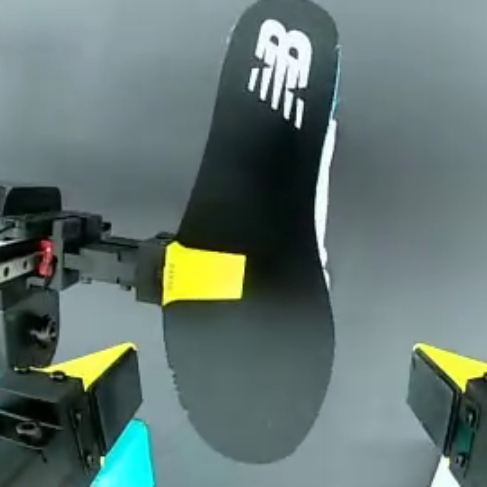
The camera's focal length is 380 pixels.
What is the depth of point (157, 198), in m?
0.426
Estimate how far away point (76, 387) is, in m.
0.068
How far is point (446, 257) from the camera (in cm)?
40.3
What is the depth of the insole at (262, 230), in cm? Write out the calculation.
Real span: about 6.6 cm
Endpoints: (180, 229), (315, 231)
Span in the image = sqrt((315 - 180)^2 + (231 - 229)^2) = 135 px
Depth = focal length * real span / span in the image = 380 * 6.6 / 135 = 18.6 cm
